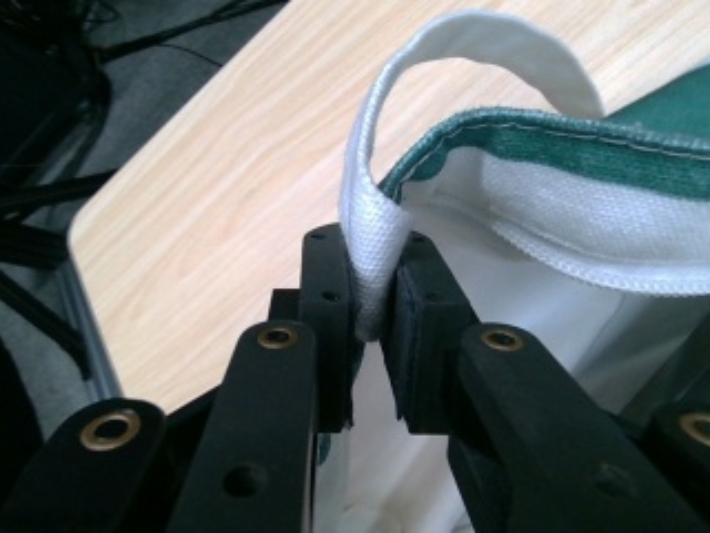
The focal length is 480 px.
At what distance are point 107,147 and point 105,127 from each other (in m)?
0.069

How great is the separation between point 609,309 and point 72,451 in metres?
0.217

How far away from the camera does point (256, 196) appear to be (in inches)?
12.32

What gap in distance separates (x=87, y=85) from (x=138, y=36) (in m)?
0.203

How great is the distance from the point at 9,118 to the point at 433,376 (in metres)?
1.458

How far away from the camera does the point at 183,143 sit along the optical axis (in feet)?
1.138

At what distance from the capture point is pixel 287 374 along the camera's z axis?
0.068m

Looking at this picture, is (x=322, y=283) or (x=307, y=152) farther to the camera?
(x=307, y=152)

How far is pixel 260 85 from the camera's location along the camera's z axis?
330 millimetres

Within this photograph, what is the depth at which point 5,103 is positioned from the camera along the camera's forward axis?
114.6 centimetres

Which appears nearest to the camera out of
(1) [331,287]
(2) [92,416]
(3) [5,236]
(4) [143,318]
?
(2) [92,416]

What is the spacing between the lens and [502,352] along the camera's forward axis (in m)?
0.074

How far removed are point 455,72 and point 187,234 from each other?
20.2 cm

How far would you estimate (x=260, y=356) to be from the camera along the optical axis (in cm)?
7.2

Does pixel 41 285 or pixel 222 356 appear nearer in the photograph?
pixel 222 356

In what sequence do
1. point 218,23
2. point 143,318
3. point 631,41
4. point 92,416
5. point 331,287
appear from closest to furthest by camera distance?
1. point 92,416
2. point 331,287
3. point 631,41
4. point 143,318
5. point 218,23

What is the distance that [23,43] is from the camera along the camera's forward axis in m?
1.137

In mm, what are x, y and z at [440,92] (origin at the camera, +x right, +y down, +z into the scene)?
(49, -100, 278)

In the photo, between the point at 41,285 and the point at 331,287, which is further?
the point at 41,285

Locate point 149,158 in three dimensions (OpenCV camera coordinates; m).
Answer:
(-0.156, -0.082, 0.357)

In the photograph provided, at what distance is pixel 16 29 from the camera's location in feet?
3.833

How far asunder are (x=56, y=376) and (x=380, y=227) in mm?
1323

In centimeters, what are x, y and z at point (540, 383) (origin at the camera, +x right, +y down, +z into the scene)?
(2.5, 1.6, 6.7)
